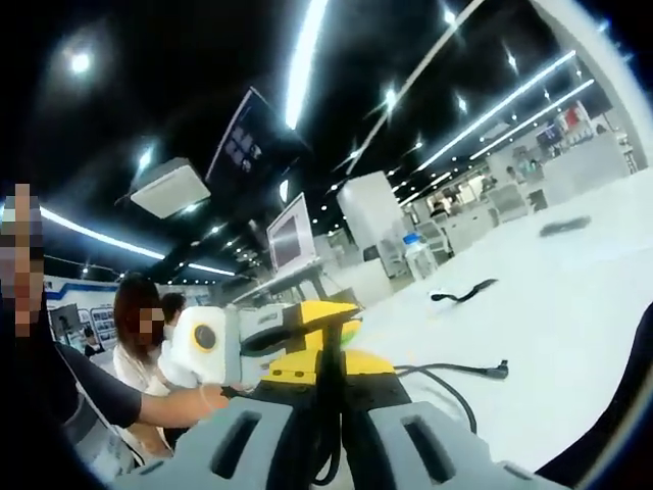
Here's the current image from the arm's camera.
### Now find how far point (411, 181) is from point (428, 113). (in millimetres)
About 1881 millimetres apart.

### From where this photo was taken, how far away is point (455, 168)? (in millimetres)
It's 4428 millimetres away.

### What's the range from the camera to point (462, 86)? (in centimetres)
I'd estimate 256.0 centimetres.

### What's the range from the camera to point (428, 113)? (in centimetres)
Its depth is about 331.0 centimetres.

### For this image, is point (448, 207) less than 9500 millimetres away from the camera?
yes

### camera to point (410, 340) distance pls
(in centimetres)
Looks like 29.0 centimetres.

